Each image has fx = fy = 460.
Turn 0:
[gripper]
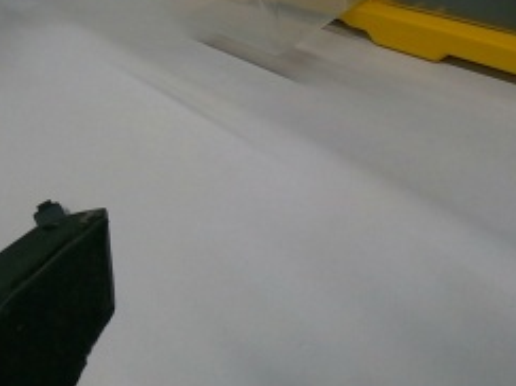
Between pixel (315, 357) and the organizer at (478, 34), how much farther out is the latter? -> 93 millimetres
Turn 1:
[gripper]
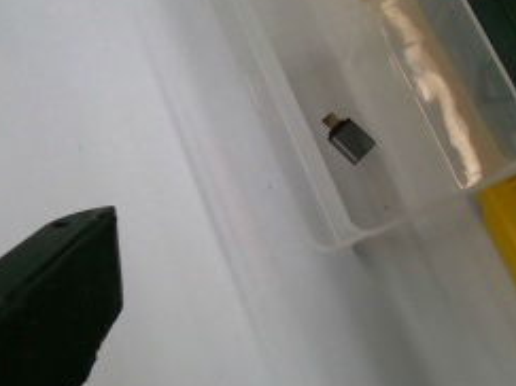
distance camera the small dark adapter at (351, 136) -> 214 millimetres
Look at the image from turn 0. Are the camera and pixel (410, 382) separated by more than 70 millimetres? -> yep
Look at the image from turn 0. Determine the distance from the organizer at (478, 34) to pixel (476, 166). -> 95 millimetres
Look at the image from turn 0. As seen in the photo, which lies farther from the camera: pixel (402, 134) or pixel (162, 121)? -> pixel (162, 121)
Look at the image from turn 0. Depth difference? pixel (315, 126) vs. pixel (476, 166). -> 46 millimetres
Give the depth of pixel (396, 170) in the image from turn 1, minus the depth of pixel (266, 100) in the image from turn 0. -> -57 millimetres
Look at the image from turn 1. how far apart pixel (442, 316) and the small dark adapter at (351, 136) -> 101 millimetres
